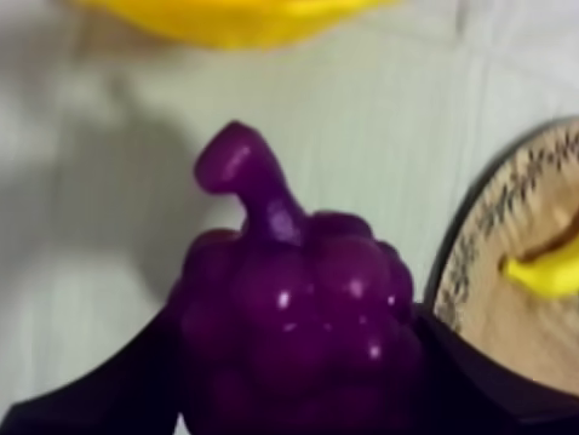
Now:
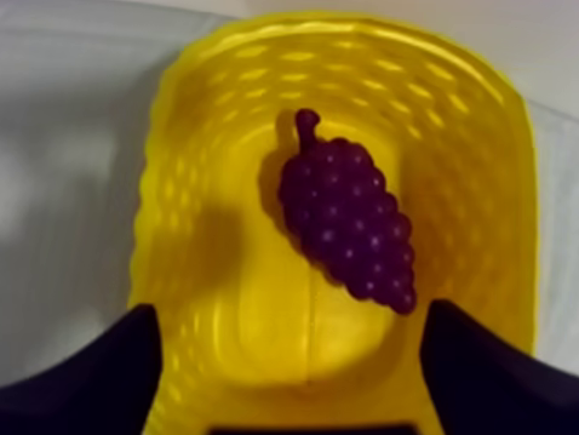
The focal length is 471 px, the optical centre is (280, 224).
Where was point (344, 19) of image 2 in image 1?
out of view
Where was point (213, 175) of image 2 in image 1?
out of view
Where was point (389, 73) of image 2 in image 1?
out of view
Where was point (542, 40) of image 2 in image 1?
out of view
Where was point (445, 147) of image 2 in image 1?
out of view
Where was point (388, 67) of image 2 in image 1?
out of view
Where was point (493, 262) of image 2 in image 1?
out of view
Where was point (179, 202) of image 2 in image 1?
out of view
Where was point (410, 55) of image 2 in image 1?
out of view
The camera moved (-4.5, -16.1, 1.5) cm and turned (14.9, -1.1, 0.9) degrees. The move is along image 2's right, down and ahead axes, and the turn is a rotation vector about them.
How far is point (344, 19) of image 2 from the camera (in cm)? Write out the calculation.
Same point in image 1: out of view, so can't triangulate
Depth ≈ 21.9 cm
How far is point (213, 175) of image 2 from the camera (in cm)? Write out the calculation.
Same point in image 1: out of view, so can't triangulate
Depth ≈ 30.1 cm
